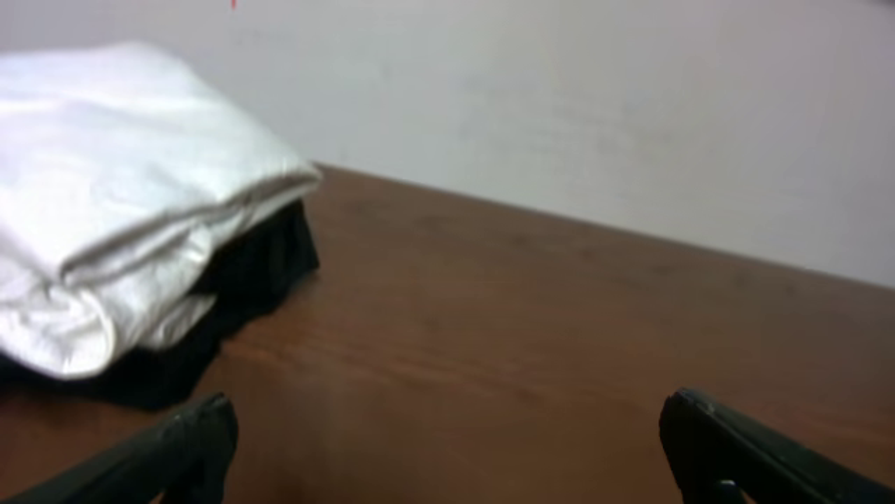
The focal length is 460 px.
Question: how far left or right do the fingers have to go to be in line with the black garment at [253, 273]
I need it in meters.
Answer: For the black garment at [253, 273]: 0.134 meters left.

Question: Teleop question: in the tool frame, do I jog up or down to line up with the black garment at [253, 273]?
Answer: The gripper should go down.

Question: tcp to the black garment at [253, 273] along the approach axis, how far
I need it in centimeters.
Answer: I'd say 20.1 centimeters.

